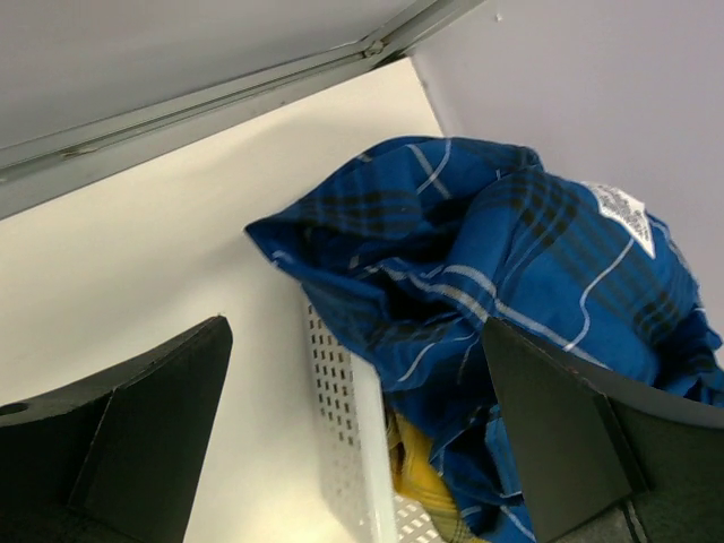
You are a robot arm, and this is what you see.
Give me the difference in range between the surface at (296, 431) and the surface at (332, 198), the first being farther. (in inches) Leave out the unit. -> 4.1
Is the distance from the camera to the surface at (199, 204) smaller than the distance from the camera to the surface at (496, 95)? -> Yes
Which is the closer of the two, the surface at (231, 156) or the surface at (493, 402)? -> surface at (493, 402)
